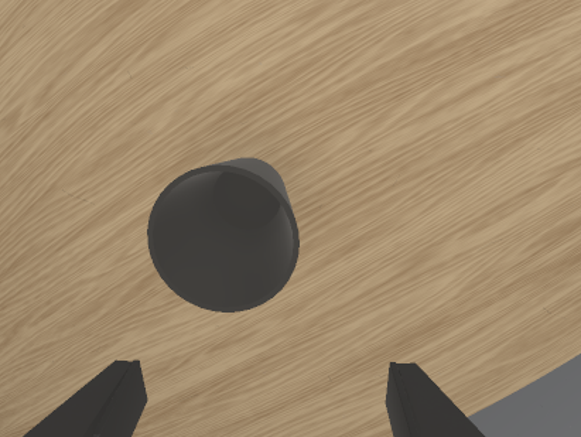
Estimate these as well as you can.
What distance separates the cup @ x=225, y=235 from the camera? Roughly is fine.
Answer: 12 inches
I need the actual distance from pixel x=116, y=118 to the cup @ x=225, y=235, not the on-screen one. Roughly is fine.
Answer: 5 inches
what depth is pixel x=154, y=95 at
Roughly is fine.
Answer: 12 inches
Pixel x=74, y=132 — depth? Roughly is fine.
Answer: 12 inches
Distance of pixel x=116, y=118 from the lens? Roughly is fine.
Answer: 12 inches
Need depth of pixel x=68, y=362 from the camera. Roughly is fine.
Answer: 14 inches
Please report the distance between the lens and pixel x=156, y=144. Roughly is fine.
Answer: 12 inches
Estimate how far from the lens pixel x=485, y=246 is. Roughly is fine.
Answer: 13 inches
